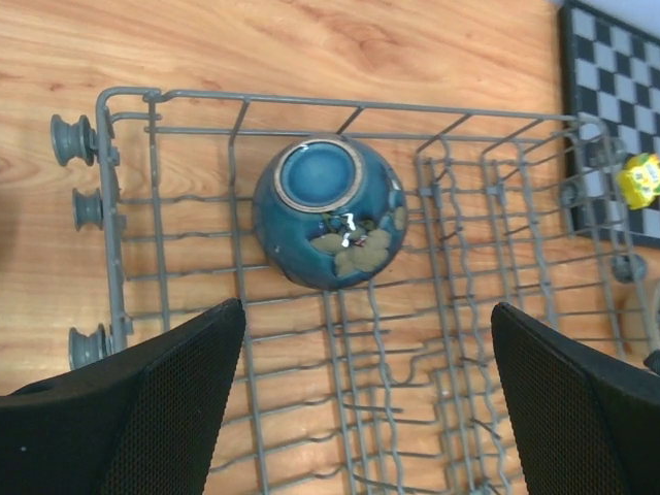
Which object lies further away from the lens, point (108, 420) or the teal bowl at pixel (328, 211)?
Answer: teal bowl at pixel (328, 211)
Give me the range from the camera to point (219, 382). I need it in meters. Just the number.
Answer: 0.125
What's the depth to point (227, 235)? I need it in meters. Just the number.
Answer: 0.365
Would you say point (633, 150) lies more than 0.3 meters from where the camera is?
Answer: Yep
